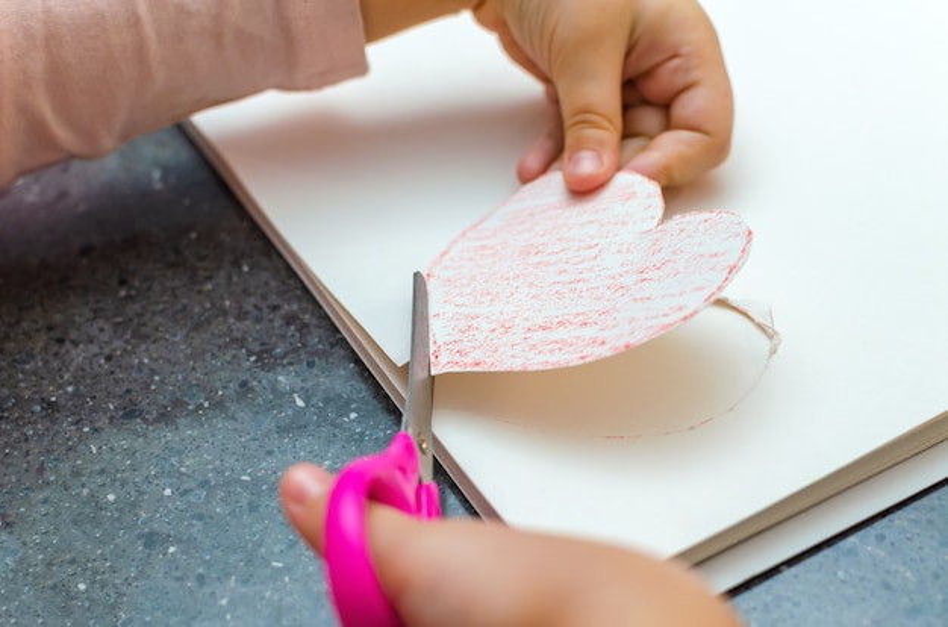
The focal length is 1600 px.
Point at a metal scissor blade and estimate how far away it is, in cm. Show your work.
Position in the image: (420, 382)
Opposite edges: (418, 273), (423, 482)
Size in pixels = sqrt((423 - 418)^2 + (482 - 273)^2) = 209 px
Real size: about 5.8 cm
Depth = focal length * real size / size in pixels = 1600 * 5.8 / 209 = 44.4 cm
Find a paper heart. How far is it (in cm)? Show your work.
Position in the image: (576, 277)
Opposite edges: (430, 314), (748, 232)
Size in pixels = sqrt((748 - 430)^2 + (314 - 232)^2) = 328 px
Real size: about 9.4 cm
Depth = focal length * real size / size in pixels = 1600 * 9.4 / 328 = 45.9 cm
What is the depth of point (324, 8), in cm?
54.9
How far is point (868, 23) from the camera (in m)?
0.611
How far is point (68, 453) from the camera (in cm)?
46.9
